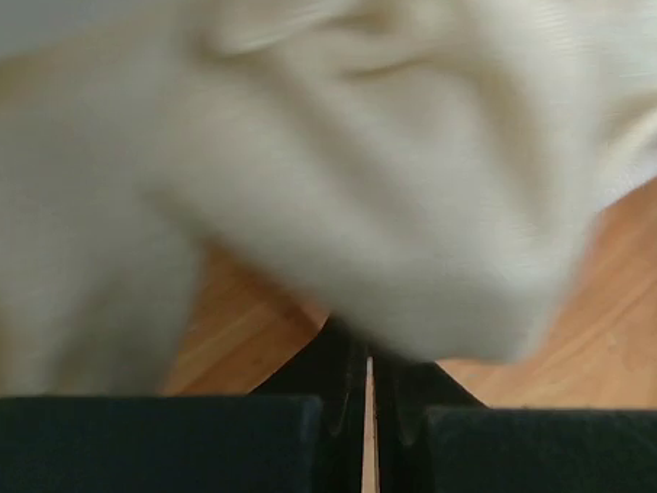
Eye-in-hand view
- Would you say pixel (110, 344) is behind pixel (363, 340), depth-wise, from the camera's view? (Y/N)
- Y
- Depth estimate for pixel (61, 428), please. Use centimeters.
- about 3.5 centimetres
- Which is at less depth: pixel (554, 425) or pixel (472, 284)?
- pixel (554, 425)
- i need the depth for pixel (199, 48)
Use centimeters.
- about 15.2 centimetres
